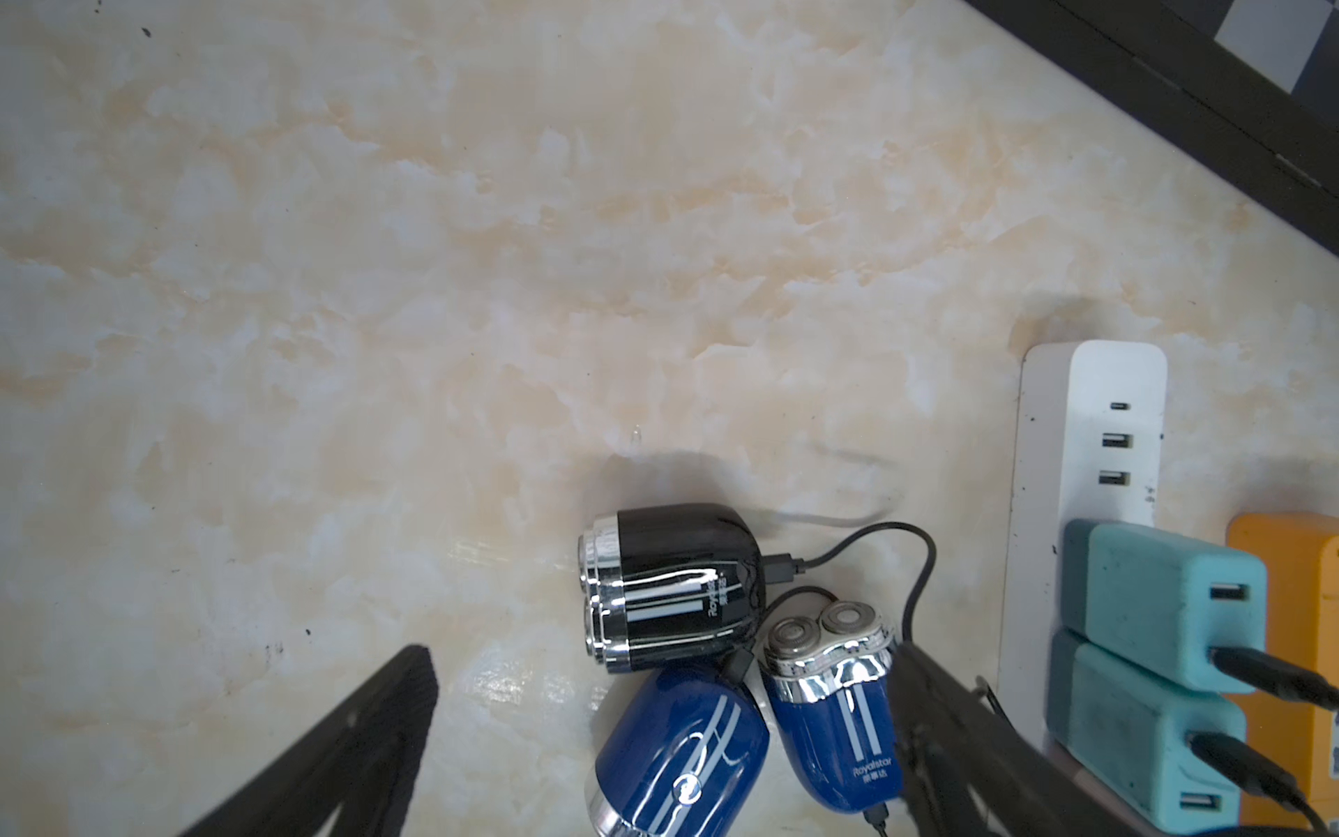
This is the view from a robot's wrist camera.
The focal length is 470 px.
(1) For a two-finger grasp, how wide is the black glossy electric shaver at (674, 587)? Round it.
Solution: approx. 6cm
(2) From the black glossy electric shaver at (674, 587), how far is the blue glossy electric shaver at (835, 695)? Round it.
Solution: approx. 7cm
